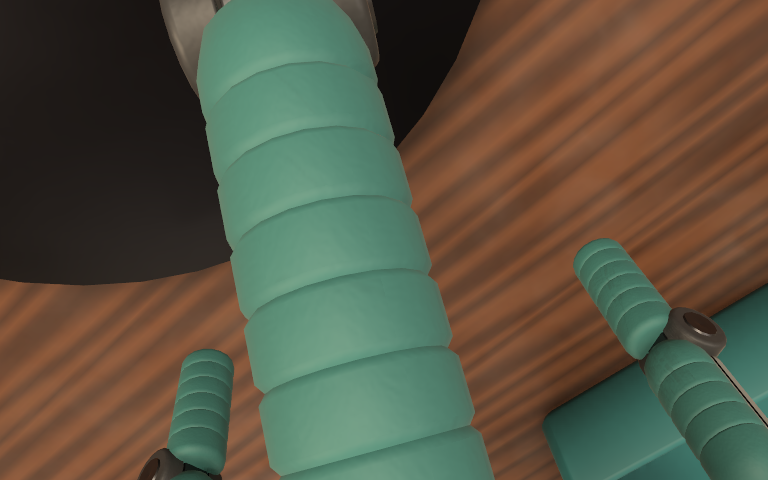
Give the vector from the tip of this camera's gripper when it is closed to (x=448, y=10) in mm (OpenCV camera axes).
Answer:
(22, -62, 11)

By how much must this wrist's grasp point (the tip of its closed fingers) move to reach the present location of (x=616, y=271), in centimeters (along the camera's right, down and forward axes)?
(6.8, 1.5, 0.1)

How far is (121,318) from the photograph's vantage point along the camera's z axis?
262mm

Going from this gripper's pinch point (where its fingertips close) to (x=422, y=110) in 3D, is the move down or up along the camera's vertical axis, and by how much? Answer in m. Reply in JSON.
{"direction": "up", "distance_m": 0.036}

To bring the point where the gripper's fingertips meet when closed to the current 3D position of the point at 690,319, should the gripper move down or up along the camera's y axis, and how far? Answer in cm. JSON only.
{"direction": "down", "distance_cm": 2.6}

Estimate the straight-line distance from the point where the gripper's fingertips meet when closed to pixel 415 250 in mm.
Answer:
128

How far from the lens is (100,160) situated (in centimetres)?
19.2

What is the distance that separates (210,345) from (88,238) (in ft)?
0.283

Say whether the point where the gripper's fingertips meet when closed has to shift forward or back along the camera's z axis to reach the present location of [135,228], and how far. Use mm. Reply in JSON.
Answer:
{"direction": "forward", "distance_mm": 31}

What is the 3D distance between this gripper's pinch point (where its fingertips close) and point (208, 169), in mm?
58

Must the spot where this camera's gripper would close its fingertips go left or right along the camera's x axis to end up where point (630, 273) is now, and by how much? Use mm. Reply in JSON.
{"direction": "right", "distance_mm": 72}

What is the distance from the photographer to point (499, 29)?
21.4 cm

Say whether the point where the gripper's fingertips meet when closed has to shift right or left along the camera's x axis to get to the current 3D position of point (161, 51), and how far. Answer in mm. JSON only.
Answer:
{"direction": "left", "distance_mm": 58}

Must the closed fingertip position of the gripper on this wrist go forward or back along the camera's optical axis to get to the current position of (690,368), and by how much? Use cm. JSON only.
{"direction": "back", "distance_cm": 2.9}

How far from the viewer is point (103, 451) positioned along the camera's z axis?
30.6cm

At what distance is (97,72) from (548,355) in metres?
0.234

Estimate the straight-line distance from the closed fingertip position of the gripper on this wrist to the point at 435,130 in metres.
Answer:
0.070

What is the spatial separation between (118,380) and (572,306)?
20.8cm

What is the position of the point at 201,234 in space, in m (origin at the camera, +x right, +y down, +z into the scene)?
(-0.062, -0.002, 0.216)

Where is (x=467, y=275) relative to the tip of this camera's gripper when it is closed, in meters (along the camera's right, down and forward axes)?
(0.040, 0.022, 0.099)
